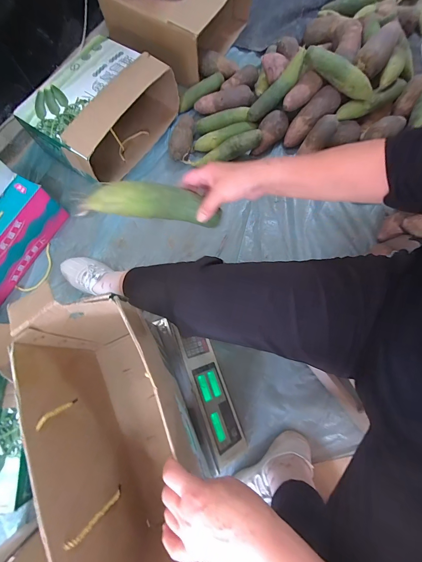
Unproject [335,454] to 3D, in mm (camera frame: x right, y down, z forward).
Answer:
(287, 399, 627)

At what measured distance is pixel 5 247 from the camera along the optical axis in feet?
2.156

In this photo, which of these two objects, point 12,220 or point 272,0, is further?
point 272,0

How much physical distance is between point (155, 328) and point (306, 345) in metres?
0.331

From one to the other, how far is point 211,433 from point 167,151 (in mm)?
761

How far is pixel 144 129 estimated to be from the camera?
86.3cm

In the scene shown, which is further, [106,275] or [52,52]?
[52,52]

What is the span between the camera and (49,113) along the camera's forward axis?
71.4 cm

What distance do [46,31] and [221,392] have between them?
1.156m

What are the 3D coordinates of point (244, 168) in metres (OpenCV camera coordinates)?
(0.046, -0.155, 0.377)

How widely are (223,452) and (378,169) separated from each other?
0.579m

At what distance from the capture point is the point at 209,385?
2.072 feet

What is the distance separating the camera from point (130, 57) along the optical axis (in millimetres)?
764

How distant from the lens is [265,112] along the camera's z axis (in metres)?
0.805

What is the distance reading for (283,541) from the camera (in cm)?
24.5

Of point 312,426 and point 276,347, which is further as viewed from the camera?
point 312,426

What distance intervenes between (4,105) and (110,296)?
90.9cm

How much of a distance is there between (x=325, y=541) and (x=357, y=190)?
20.10 inches

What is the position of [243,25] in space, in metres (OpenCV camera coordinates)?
(0.118, -0.941, 1.004)

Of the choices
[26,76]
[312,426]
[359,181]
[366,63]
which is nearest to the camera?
[359,181]

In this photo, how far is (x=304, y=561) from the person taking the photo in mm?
234

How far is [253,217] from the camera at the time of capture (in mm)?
780

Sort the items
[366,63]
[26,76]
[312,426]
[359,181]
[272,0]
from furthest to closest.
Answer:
[272,0], [26,76], [366,63], [312,426], [359,181]
